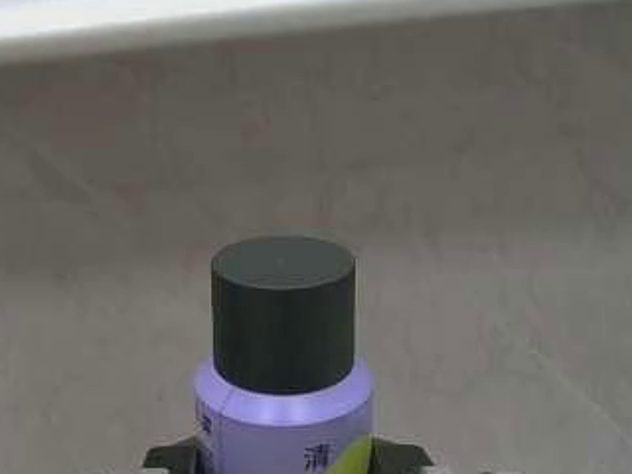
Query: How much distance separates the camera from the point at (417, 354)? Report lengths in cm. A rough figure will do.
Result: 51 cm.
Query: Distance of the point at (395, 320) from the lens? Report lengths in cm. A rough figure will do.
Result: 50 cm.
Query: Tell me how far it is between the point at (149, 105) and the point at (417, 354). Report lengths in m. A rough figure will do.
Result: 0.23 m.
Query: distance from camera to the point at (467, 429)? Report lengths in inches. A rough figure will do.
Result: 20 in.
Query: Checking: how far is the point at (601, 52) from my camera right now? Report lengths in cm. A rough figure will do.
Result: 48 cm.
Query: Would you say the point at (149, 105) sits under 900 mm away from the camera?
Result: Yes.
